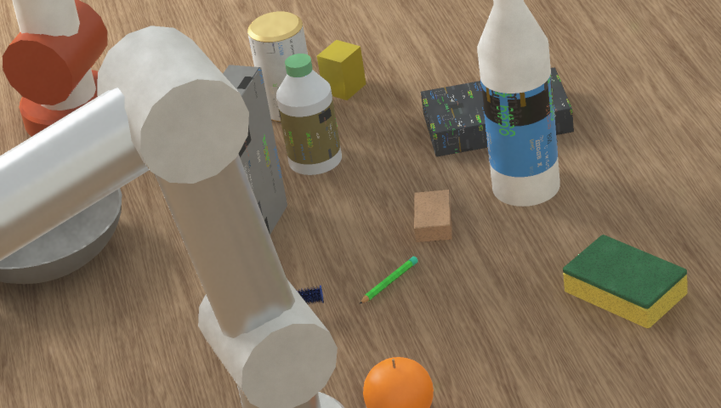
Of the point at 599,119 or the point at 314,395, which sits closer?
the point at 314,395

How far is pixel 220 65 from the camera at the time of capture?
7.792 ft

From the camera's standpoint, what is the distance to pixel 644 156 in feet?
6.88

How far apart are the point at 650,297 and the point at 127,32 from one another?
0.93 meters

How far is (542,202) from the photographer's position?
2051 millimetres

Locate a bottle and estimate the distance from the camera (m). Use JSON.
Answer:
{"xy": [308, 118], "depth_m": 2.106}

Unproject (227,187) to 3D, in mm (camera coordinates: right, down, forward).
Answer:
(-111, -14, 1541)

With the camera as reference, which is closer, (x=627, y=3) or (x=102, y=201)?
(x=102, y=201)

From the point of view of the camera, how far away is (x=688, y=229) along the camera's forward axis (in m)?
1.98

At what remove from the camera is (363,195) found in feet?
6.91

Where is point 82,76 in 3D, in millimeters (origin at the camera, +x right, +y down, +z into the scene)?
(-337, -154, 2243)

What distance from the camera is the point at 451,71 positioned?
7.519ft

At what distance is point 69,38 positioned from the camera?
2221 mm

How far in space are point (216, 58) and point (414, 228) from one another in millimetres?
501

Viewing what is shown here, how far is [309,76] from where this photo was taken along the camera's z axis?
2098 mm

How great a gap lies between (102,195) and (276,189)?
0.58 m

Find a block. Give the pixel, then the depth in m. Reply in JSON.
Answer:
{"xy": [342, 69], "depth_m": 2.244}

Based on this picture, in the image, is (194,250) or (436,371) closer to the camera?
(194,250)

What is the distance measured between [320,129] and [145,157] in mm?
663
